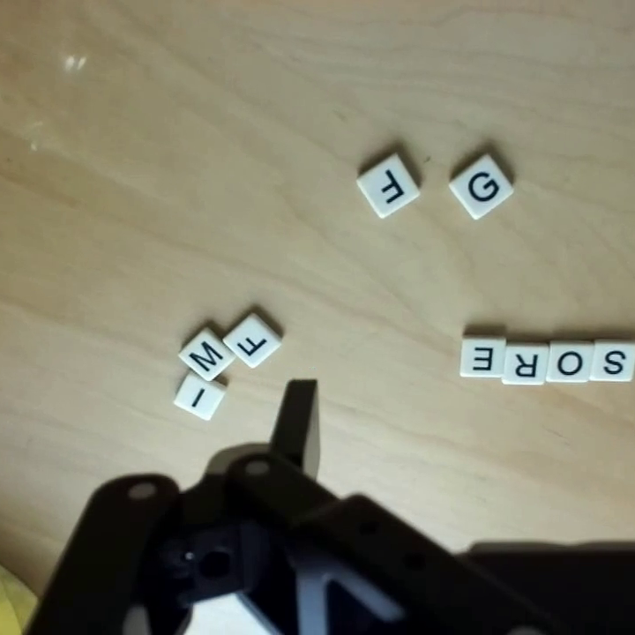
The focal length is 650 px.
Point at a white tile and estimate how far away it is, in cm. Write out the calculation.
Position in the image: (387, 183)
Opposite edges: (367, 199), (409, 174)
Size in pixels = sqrt((409 - 367)**2 + (199 - 174)**2) = 49 px
True size ~ 1.9 cm
Depth = focal length * true size / size in pixels = 650 * 1.9 / 49 = 25.2 cm
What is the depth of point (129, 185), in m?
0.257
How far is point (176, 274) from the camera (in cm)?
27.2
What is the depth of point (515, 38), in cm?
23.1
